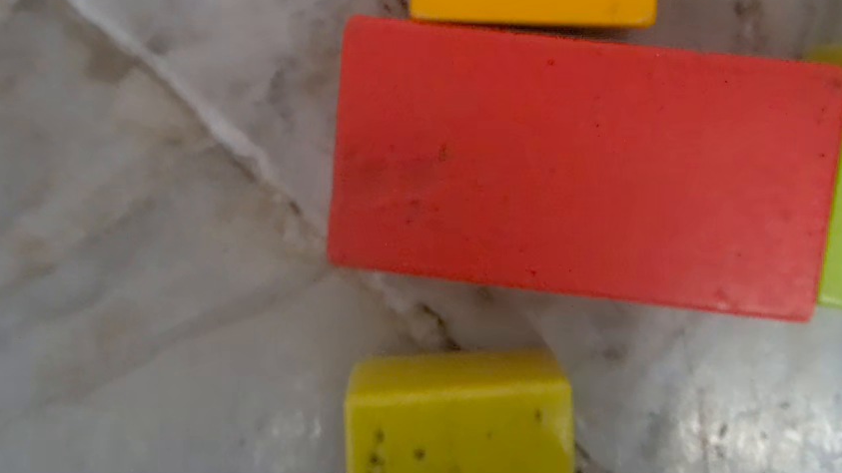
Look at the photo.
1. How wide does the red block at x=547, y=165 measure? Use centimetres.
3.0 centimeters
2. What is the true length of the red block at x=547, y=165, not its size in pixels?
[1] 2.8 centimeters
[2] 6.1 centimeters
[3] 1.3 centimeters
2
3. Checking: how far is the red block at x=547, y=165 from my camera right now?
[1] 24.9 centimeters
[2] 42.8 centimeters
[3] 14.5 centimeters
[4] 8.4 centimeters
4
